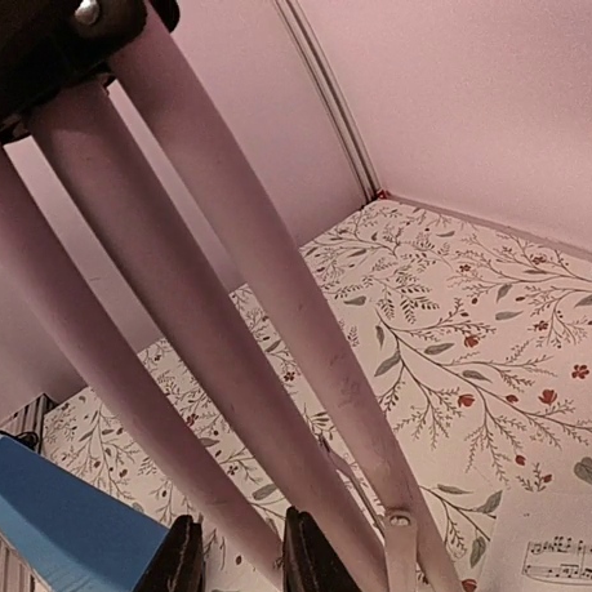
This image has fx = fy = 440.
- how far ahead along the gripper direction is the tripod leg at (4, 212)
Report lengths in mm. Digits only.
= 19
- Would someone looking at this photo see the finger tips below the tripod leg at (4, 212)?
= yes
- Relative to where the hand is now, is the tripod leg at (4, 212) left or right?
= left
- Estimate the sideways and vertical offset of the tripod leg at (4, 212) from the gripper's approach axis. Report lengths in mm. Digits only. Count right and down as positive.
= -49, -71
